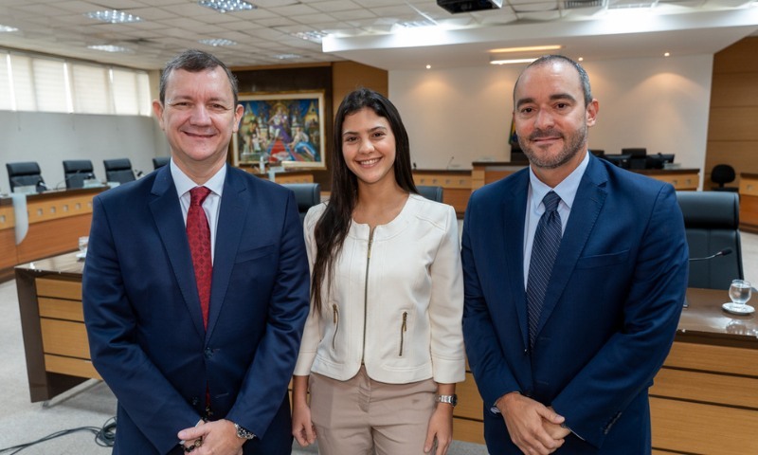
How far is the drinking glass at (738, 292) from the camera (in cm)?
221.9
